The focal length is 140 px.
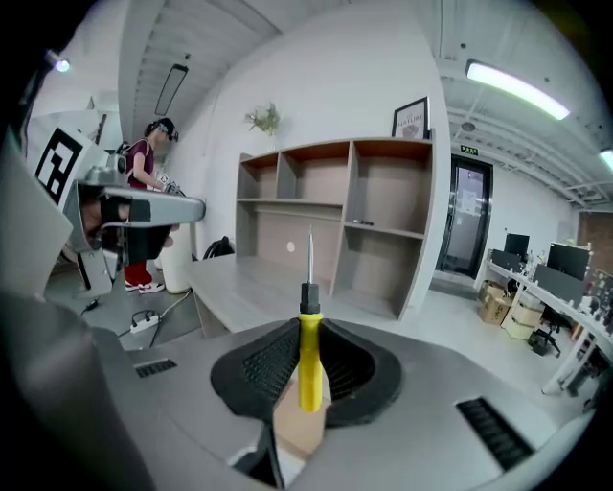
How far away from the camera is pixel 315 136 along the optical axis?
0.60m

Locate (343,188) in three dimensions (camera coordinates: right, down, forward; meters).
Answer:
(0.146, -0.247, 0.586)

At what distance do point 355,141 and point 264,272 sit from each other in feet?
2.19

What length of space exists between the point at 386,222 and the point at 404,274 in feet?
0.70

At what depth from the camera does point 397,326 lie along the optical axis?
0.39m

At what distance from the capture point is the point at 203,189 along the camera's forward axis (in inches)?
50.95

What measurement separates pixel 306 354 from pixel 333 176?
644 mm

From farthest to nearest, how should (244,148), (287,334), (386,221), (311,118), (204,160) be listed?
(204,160) → (244,148) → (311,118) → (386,221) → (287,334)

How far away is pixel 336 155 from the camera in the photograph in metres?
0.55

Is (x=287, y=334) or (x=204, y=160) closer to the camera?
(x=287, y=334)

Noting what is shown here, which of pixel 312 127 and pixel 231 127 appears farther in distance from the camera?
pixel 231 127

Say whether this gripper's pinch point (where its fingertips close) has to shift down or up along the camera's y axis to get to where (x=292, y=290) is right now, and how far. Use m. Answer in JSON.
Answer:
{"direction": "down", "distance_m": 0.122}

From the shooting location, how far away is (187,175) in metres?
1.62

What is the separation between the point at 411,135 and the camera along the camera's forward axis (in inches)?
13.94

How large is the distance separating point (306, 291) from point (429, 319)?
23.12 inches

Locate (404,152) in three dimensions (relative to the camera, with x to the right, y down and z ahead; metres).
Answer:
(0.331, -0.323, 0.396)

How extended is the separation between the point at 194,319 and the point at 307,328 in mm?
1107

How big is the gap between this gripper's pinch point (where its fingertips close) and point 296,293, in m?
0.45

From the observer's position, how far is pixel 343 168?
1.871ft

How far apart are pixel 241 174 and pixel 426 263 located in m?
1.00

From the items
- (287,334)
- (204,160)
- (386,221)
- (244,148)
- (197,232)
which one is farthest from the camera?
(197,232)

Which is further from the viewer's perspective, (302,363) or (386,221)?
(386,221)

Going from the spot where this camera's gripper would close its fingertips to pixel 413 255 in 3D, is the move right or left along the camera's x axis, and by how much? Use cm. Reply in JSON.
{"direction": "right", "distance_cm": 36.8}

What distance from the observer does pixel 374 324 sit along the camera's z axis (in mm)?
397

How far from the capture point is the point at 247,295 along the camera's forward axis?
0.48 meters

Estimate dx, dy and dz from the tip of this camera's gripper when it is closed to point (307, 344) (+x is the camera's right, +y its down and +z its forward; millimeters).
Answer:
(6, 26, -4)

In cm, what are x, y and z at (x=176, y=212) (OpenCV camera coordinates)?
(-13.8, -3.5, 11.7)
